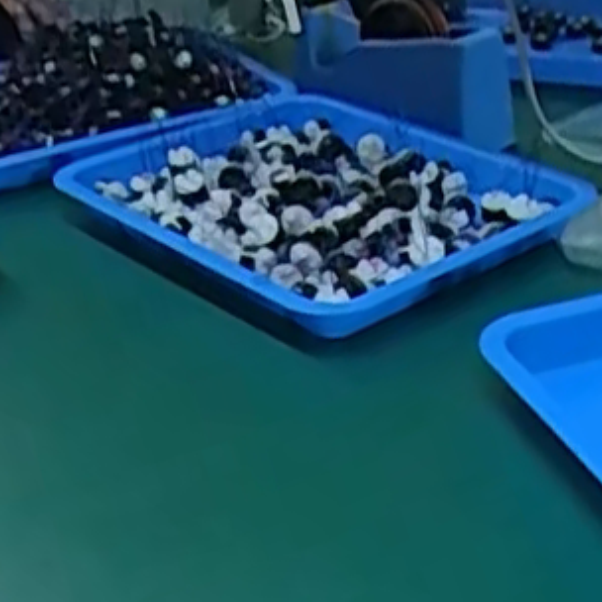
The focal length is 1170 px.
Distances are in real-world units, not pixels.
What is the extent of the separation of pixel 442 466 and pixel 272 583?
0.375ft

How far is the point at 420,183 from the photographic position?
81.7 cm

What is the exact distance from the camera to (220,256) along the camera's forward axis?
2.413ft

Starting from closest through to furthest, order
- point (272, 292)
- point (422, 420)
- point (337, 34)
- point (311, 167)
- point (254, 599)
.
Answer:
1. point (254, 599)
2. point (422, 420)
3. point (272, 292)
4. point (311, 167)
5. point (337, 34)

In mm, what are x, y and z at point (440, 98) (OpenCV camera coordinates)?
(110, -159, 921)

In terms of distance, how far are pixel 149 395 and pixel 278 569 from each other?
163 millimetres

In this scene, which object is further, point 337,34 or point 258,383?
point 337,34

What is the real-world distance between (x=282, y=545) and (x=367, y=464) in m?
0.076

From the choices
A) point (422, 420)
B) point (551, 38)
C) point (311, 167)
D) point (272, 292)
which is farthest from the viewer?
point (551, 38)

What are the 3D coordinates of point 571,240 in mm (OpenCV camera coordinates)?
(177, -40, 762)

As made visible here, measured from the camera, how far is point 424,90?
36.30 inches

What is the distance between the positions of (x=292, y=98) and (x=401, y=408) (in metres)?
0.415

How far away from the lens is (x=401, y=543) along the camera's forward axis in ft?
1.733

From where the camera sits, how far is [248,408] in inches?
24.91

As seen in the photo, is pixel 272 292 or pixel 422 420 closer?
pixel 422 420

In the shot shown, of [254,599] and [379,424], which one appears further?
[379,424]

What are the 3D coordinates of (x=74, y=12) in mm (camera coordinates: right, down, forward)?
(-206, -261, 1087)

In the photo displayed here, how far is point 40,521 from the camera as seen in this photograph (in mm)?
552

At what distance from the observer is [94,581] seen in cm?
51.4

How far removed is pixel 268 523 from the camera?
0.542 meters

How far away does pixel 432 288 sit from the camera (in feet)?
2.330

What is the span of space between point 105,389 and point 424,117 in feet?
1.312

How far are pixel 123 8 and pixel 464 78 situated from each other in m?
0.352
